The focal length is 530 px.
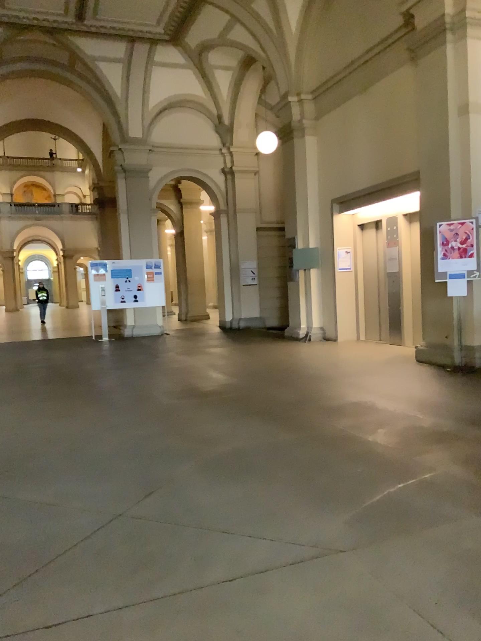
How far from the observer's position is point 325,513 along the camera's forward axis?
2.59m

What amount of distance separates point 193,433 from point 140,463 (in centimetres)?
73

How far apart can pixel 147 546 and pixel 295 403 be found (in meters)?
2.77

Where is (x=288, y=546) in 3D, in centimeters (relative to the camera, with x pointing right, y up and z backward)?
(21, -100, -229)

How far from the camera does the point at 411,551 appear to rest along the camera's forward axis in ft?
7.20

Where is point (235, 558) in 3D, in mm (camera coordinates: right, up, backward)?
(-16, -1015, -2201)

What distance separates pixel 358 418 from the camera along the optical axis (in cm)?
430

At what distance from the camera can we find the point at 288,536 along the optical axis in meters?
2.38

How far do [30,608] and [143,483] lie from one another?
1.20m

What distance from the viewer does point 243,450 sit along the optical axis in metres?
3.65

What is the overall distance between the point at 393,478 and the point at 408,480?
0.09 meters

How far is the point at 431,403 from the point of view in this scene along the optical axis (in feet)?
15.2

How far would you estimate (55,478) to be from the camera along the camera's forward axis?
3248 mm

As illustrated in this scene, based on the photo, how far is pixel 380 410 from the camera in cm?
450

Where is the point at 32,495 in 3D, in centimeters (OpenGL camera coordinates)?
(-116, -102, -298)

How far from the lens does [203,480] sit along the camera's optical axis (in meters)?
3.11
